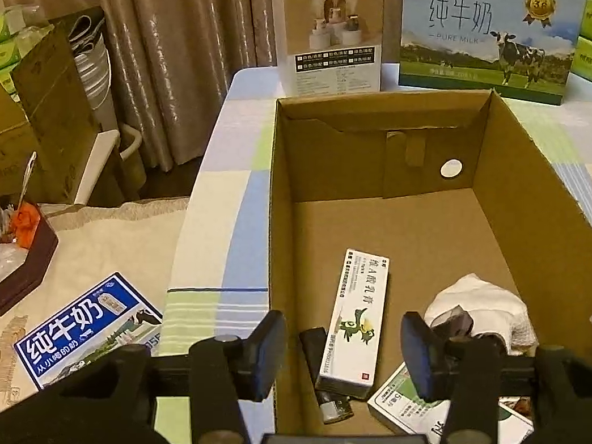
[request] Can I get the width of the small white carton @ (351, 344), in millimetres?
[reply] It's about 38 millimetres across.
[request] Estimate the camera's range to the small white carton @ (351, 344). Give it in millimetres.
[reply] Estimated at 302 millimetres.
